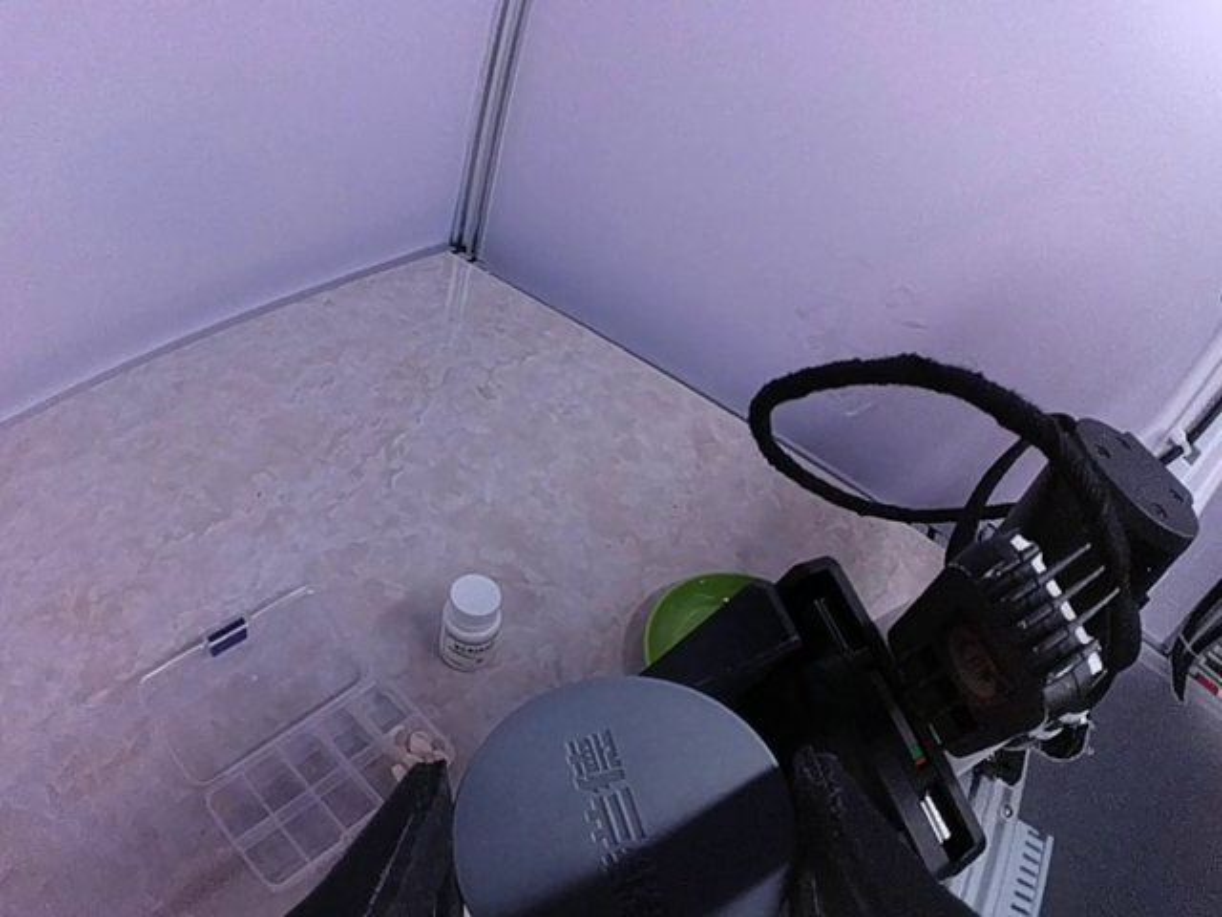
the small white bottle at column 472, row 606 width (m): 0.031
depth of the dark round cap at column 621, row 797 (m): 0.082
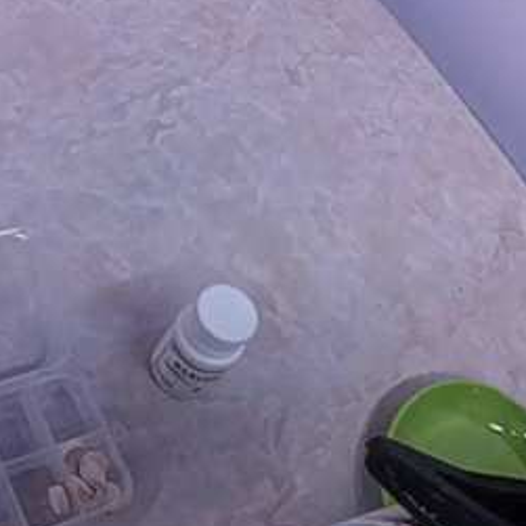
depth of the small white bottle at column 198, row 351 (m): 0.324
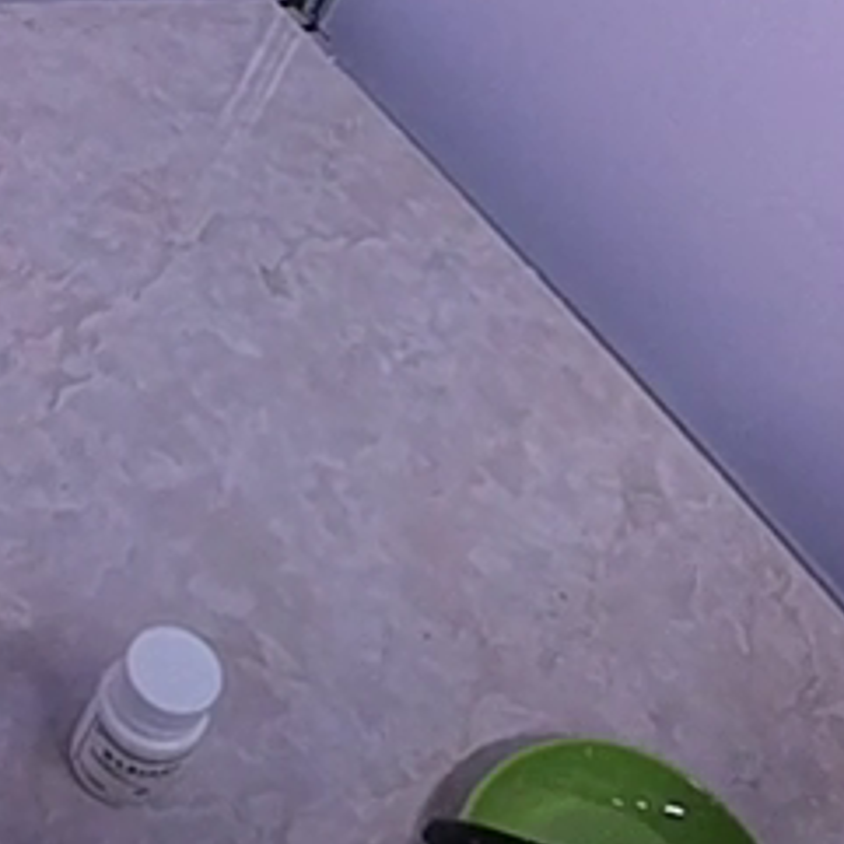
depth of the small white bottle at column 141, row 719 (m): 0.332
